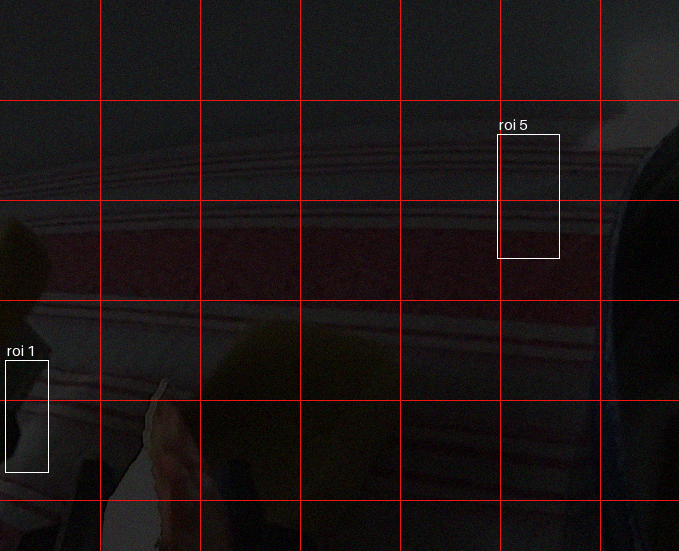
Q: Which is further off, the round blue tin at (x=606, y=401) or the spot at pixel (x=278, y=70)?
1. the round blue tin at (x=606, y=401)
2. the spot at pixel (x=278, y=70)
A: 2. the spot at pixel (x=278, y=70)
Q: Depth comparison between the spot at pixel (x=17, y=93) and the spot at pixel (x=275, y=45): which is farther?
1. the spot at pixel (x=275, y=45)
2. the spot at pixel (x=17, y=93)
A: 2. the spot at pixel (x=17, y=93)
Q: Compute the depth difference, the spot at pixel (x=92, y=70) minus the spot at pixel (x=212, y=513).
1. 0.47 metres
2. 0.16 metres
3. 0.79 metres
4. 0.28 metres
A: 4. 0.28 metres
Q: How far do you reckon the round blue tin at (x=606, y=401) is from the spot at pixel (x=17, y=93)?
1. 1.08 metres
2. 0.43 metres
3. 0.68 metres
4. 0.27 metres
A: 2. 0.43 metres
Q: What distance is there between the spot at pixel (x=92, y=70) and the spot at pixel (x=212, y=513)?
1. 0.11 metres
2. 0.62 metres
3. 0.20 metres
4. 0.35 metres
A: 4. 0.35 metres
